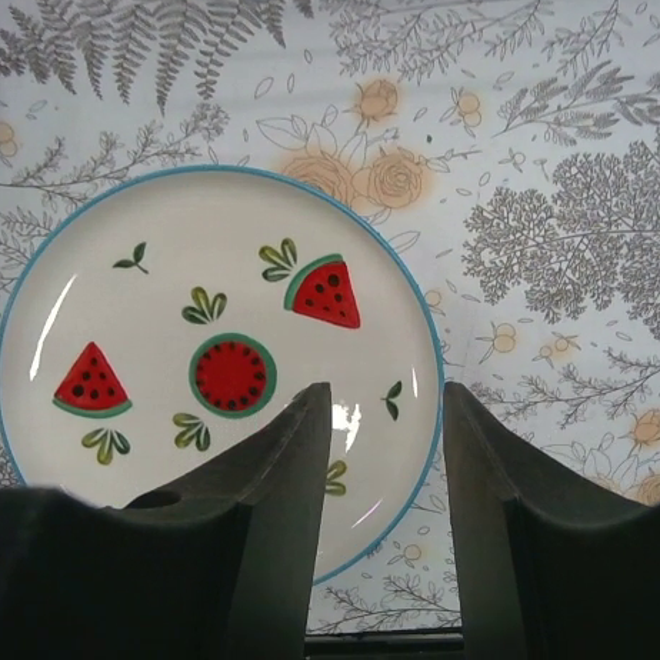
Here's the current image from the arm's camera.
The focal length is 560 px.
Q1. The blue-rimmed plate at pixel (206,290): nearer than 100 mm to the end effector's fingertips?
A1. No

